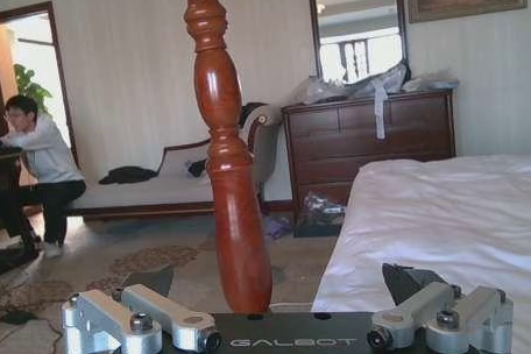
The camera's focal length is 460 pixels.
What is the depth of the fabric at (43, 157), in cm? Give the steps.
Physical span ≈ 33.0 cm
Edge pixels: (27, 167), (66, 144)
Apparent span = √((66 - 27)² + (167 - 144)²) = 45 px
Distance from the camera = focal length · physical span / apparent span = 460 · 33.0 / 45 = 337.3 cm
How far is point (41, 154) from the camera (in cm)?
343.3
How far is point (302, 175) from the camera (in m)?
3.429
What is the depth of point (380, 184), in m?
1.457
